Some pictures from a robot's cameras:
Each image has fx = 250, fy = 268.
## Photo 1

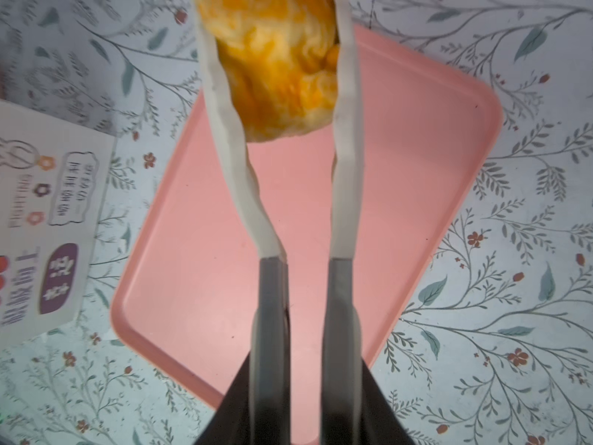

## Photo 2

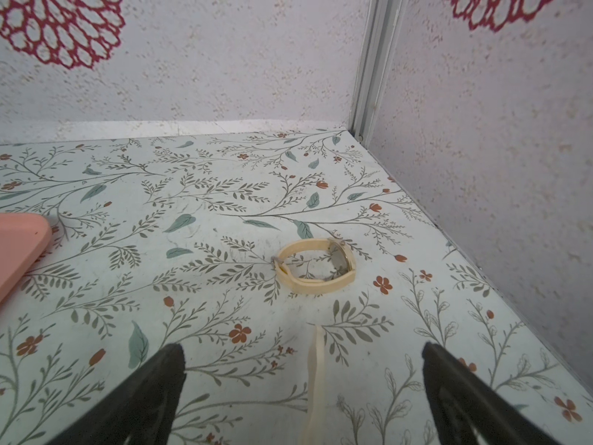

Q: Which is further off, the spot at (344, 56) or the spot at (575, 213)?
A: the spot at (344, 56)
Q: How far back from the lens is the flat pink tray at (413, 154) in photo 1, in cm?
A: approximately 22.5 cm
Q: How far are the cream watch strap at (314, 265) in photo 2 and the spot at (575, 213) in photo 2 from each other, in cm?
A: approximately 23.4 cm
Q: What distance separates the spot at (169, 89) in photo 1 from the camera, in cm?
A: approximately 27.7 cm
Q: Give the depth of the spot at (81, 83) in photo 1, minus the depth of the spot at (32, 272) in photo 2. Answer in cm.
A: 8.3 cm
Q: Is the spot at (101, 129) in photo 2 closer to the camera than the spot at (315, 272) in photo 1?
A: no
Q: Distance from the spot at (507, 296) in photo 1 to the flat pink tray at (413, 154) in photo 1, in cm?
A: approximately 14.7 cm
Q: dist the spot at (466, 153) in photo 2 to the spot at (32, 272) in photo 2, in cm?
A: approximately 45.6 cm
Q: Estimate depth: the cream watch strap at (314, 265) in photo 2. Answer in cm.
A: approximately 23.5 cm
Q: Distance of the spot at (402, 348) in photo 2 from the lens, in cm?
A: approximately 18.6 cm
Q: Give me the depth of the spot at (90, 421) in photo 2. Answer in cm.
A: approximately 6.3 cm
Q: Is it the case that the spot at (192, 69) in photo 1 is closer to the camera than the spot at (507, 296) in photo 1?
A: no
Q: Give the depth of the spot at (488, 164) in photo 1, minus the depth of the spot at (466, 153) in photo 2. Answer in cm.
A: -8.3 cm
